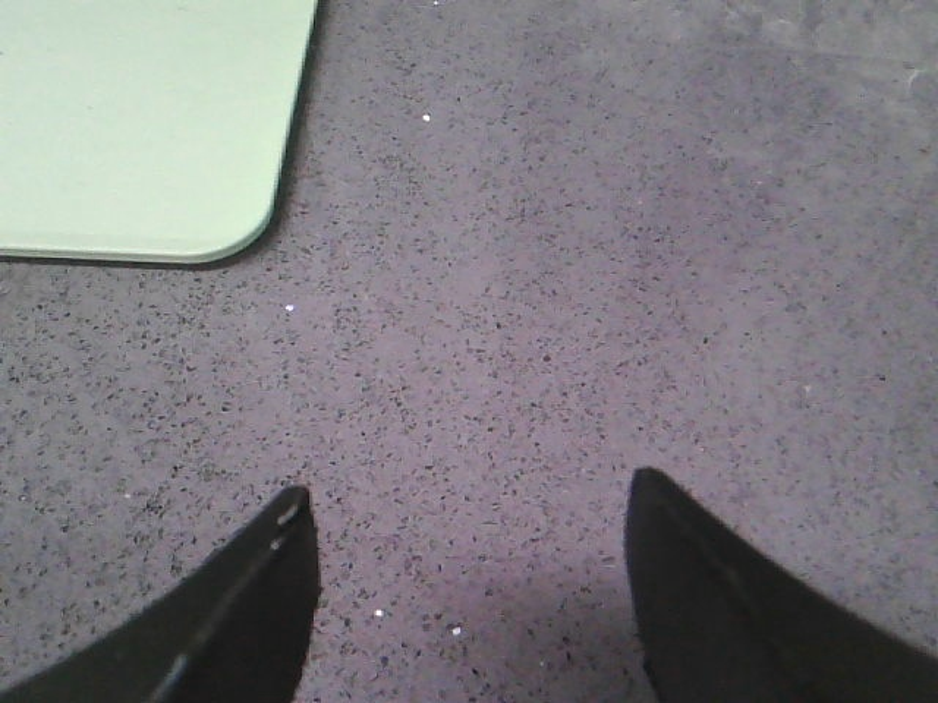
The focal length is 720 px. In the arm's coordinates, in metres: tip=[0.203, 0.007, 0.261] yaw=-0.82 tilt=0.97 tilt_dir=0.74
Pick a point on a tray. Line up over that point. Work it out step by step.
Tray: at (132, 117)
Spot straight below the gripper: (478, 692)
Error right in the image ~ -0.178 m
Error up in the image ~ 0.274 m
Image right, in the arm's axes = (cos(yaw), sin(yaw)) = (cos(-0.82), sin(-0.82)) = (0.682, -0.731)
Image up, in the arm's axes = (-sin(yaw), cos(yaw)) = (0.731, 0.682)
Move = error right * image right + error up * image up = -0.178 * (0.682, -0.731) + 0.274 * (0.731, 0.682) = (0.079, 0.317) m
Goal = tip + move = (0.203, 0.007) + (0.079, 0.317) = (0.282, 0.324) m
Length of the move = sqrt(0.079**2 + 0.317**2) = 0.327 m
Lined up already (within 0.02 m)? 0.327 >= 0.02, so no
